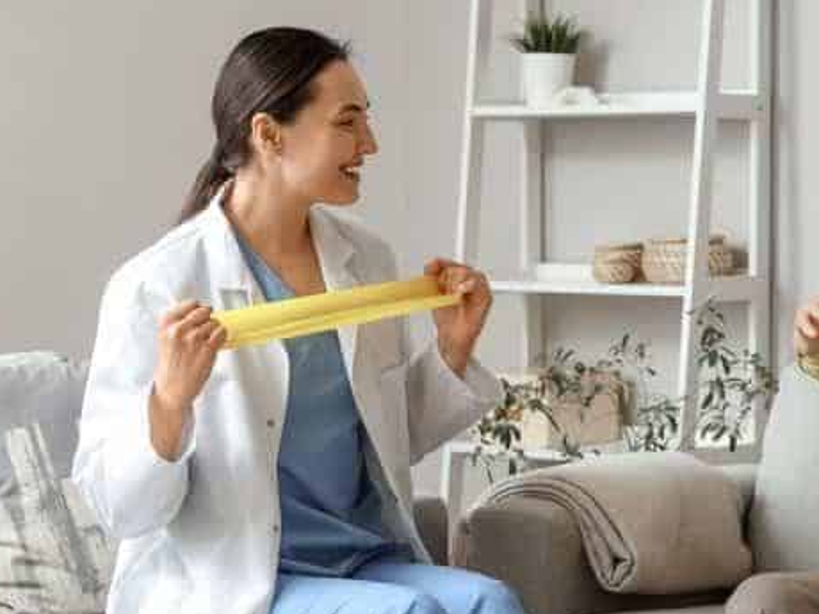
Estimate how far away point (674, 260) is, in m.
5.629
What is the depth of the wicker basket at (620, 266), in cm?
567.6
